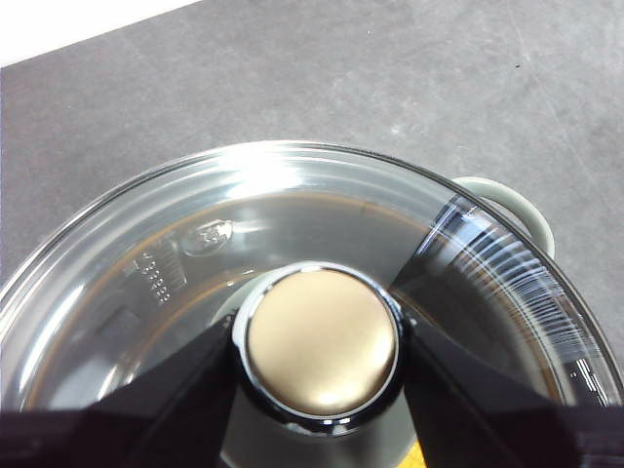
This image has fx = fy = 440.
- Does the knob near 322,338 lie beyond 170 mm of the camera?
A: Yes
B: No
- B: No
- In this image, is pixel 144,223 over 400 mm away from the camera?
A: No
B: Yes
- A: No
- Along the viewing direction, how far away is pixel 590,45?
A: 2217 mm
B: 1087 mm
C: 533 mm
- C: 533 mm
